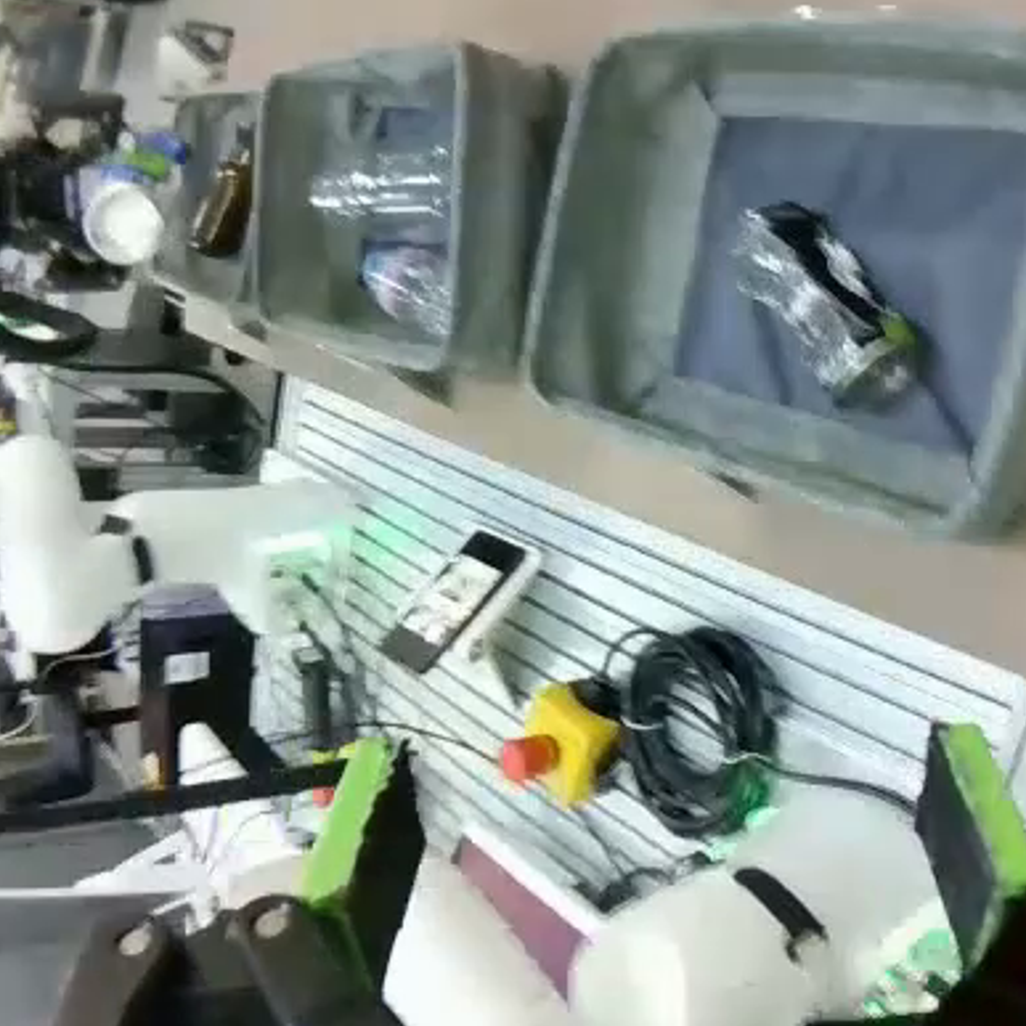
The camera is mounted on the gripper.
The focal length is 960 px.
ok so the basket and the dark can, which one is further away from the camera in this shot
The basket
The dark can — real length? Roughly is fine. Say it as you would aloud.
One hundred twenty-one millimetres
How much is the distance from the basket @ (x=603, y=224) to the dark can @ (x=825, y=303)? Roughly is fine. Say it as you would aloud.
One hundred sixty-three millimetres
